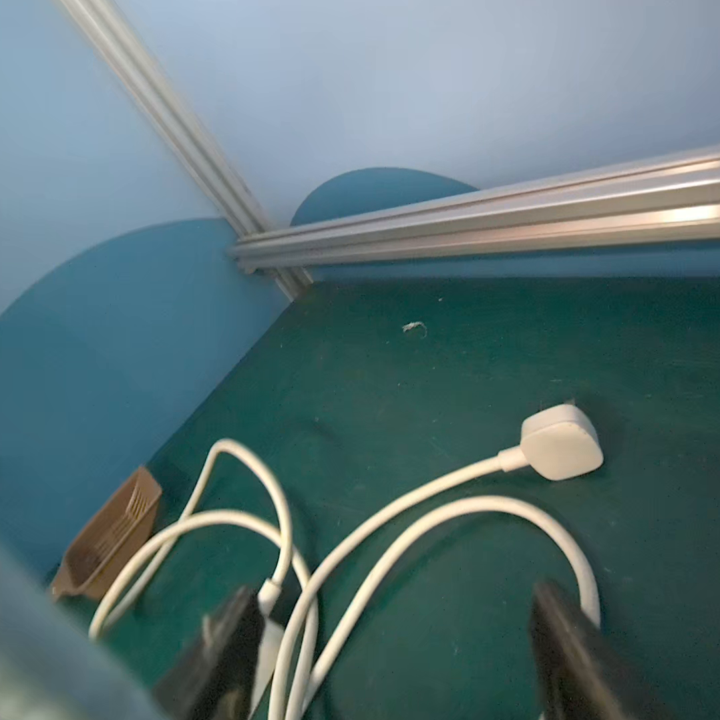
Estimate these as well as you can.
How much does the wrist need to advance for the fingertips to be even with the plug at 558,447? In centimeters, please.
12.7 centimeters

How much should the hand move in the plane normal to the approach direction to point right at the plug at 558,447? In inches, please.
3.4 inches to the right, 2.0 inches down

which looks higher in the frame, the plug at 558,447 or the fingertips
the plug at 558,447

